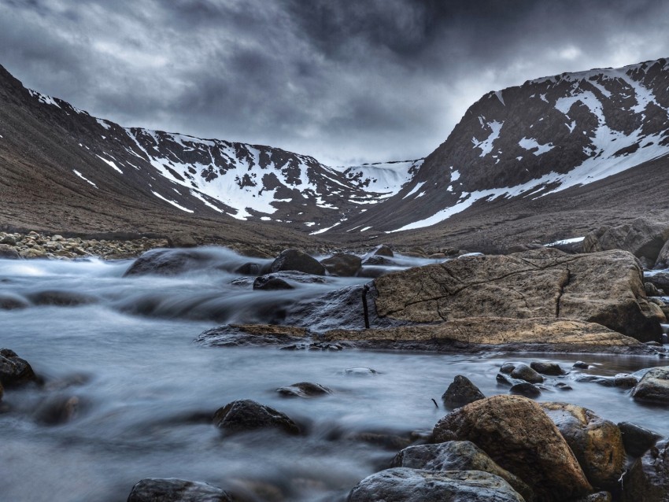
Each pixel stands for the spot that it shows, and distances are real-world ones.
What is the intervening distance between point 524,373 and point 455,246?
141ft

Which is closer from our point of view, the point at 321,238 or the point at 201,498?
the point at 201,498

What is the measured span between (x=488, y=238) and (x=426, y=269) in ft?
134

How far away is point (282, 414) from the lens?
400 centimetres

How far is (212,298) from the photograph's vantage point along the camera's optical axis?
10.7m

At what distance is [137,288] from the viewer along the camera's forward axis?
12023mm

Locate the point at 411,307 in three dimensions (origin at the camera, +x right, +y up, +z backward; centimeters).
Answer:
(137, -101, -784)

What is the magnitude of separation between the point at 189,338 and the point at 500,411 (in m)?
6.49

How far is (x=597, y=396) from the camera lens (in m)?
4.43

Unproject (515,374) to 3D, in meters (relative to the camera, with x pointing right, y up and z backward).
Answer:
(2.06, -1.41, -4.99)

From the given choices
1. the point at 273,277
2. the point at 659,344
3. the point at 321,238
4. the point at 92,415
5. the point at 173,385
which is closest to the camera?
the point at 92,415

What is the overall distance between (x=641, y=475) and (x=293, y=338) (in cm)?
552

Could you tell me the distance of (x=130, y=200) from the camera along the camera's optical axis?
65.5 m

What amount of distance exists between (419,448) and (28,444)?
3271mm

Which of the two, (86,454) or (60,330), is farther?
(60,330)

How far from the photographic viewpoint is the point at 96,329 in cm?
890

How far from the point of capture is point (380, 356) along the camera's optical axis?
6699 mm

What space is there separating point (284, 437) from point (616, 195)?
6097 cm

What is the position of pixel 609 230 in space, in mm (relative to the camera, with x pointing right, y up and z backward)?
(12143, 921, -19375)

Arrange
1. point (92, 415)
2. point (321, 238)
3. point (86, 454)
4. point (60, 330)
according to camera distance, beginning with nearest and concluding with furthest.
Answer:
1. point (86, 454)
2. point (92, 415)
3. point (60, 330)
4. point (321, 238)

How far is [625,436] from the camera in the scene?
10.2 feet

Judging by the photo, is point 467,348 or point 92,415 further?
point 467,348

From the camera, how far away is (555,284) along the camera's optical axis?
755 cm
